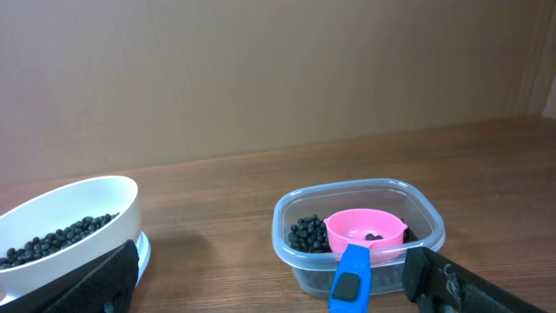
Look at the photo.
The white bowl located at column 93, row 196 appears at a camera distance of 387 mm.
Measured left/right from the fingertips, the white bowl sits 253 mm left.
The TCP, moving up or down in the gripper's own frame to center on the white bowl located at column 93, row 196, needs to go 141 mm down.
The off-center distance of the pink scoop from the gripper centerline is 85 mm right.
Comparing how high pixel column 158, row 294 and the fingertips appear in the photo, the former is lower.
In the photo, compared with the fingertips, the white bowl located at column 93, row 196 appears higher.
